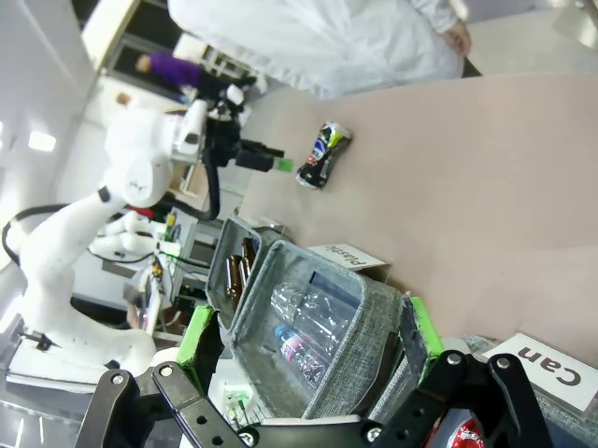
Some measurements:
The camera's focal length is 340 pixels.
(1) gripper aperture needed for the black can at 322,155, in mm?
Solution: about 54 mm
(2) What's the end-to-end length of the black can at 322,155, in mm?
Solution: about 135 mm
